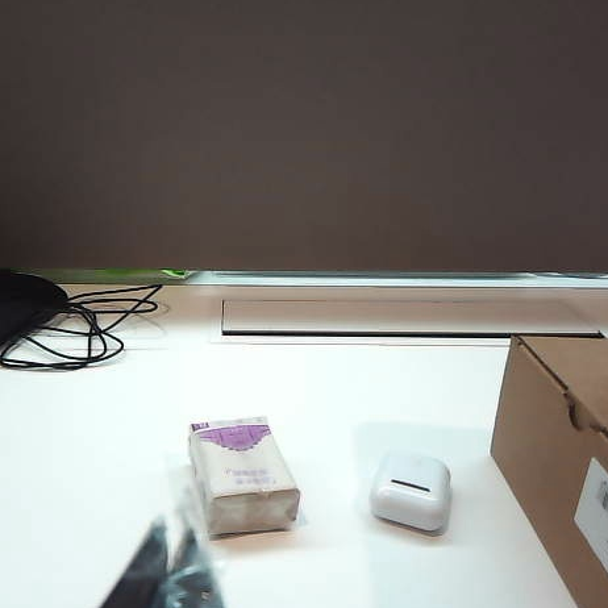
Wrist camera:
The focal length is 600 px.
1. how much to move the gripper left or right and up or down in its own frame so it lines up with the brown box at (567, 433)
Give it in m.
right 0.182 meters, down 0.128 meters
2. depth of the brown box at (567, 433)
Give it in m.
0.312 meters
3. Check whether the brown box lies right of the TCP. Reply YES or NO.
YES
